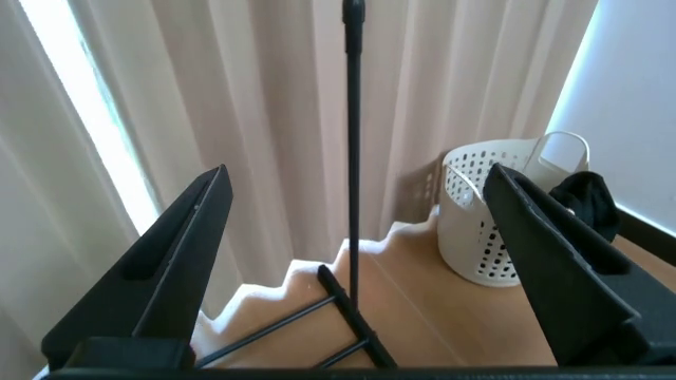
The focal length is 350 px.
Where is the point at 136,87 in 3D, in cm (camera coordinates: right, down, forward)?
(-33.9, -17.9, 59.0)

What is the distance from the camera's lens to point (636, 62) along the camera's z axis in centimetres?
105.2

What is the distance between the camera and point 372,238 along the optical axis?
1.19m

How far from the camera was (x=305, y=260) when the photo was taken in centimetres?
112.2

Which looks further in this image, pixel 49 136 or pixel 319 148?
pixel 319 148

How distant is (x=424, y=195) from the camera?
1.19 metres

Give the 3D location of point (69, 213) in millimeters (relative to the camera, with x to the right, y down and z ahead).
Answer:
(-521, 45, 675)

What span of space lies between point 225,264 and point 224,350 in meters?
0.23

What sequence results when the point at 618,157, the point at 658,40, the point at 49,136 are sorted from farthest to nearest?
the point at 618,157 → the point at 658,40 → the point at 49,136

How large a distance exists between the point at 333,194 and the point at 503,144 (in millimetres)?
609

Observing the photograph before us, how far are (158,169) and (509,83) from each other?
104.6 centimetres

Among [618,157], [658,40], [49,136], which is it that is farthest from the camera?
[618,157]

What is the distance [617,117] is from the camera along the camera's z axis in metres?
1.14

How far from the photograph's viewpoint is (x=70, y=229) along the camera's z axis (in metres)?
0.70

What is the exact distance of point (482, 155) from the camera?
116.4 cm

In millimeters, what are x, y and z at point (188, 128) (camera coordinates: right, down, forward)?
(-302, -131, 715)

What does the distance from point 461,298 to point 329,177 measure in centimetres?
54.7

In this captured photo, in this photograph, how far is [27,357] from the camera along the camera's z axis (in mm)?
791

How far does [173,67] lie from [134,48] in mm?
81

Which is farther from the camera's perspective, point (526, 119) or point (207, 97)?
point (526, 119)

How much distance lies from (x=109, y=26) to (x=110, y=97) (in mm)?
110

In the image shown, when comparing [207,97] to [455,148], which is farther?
[455,148]

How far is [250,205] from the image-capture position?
2.768ft
